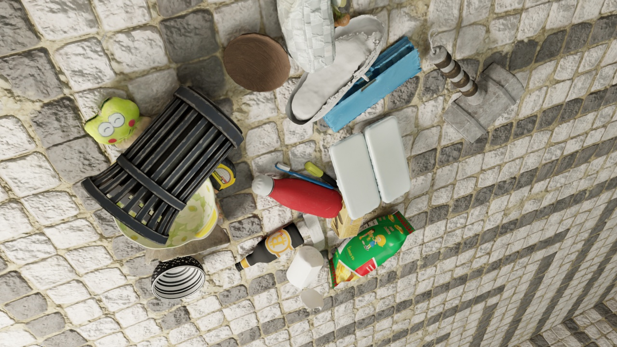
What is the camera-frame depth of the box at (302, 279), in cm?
119.0
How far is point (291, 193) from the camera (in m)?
0.980
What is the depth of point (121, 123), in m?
0.737
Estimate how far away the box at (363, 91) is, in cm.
91.3
